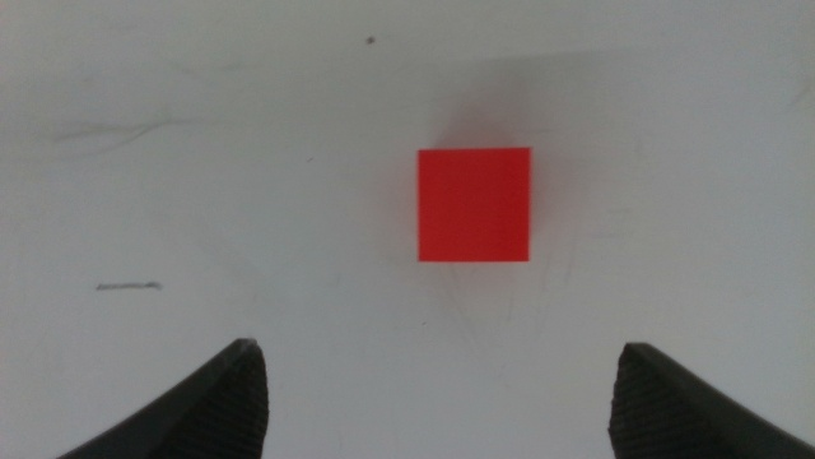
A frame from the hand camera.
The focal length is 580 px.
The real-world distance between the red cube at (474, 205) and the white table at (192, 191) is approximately 0.16 m.
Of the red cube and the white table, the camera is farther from the white table.
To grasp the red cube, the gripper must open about 0.05 m.
